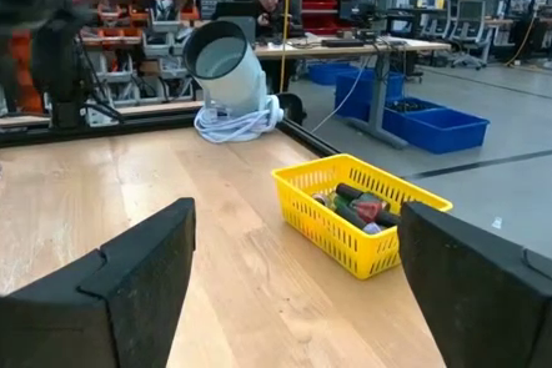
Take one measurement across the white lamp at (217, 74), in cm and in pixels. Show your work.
Real span ≈ 20.0 cm
Edges: (196, 30), (249, 139)
Apparent span = √((249 - 196)² + (139 - 30)²) = 121 px
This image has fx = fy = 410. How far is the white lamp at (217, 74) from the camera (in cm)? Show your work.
Depth = focal length · real span / apparent span = 410 · 20.0 / 121 = 67.8 cm
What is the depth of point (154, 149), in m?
0.654
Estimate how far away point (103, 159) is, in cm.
61.2
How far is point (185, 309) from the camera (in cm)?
32.4
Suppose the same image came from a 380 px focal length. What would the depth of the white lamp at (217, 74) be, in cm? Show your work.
Depth = focal length · real span / apparent span = 380 · 20.0 / 121 = 62.8 cm
